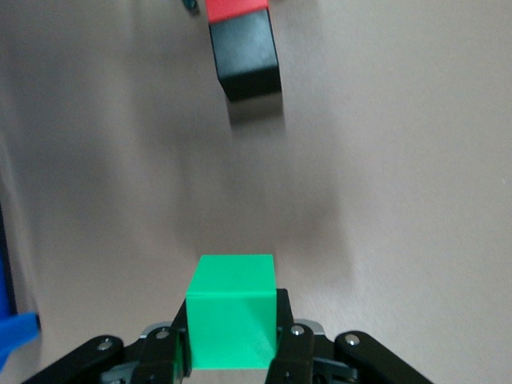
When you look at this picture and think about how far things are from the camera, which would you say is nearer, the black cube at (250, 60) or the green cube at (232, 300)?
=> The green cube
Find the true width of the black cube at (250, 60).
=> 3.3 centimeters
